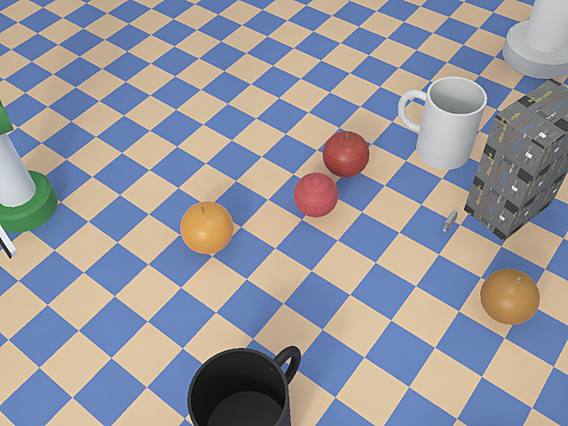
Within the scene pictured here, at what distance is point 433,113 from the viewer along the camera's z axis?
0.748 m

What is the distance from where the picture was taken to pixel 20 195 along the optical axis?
73.8 centimetres

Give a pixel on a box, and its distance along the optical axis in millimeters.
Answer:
(522, 161), 636 millimeters

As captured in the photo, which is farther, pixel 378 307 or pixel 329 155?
pixel 329 155

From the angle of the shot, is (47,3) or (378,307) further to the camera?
(47,3)

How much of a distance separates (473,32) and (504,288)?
20.95 inches

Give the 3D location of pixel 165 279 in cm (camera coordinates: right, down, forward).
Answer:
(-14.3, 8.0, 71.4)

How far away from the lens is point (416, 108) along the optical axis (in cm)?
88.2

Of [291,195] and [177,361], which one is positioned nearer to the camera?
[177,361]

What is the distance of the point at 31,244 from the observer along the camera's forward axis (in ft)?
2.468

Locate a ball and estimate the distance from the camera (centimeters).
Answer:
(316, 194), 72.2 centimeters

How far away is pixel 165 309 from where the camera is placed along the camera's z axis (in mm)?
689

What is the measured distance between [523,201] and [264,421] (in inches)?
14.73

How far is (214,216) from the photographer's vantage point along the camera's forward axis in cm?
69.8

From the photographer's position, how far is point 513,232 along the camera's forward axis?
73.1cm

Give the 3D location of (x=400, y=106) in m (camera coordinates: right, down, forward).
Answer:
(0.158, -0.144, 0.806)

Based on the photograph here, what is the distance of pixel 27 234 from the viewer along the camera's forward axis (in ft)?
2.500

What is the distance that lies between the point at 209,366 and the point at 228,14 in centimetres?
70.1

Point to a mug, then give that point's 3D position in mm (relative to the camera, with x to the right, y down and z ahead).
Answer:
[243,389], at (-42, 183, 617)

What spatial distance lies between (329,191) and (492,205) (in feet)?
0.641
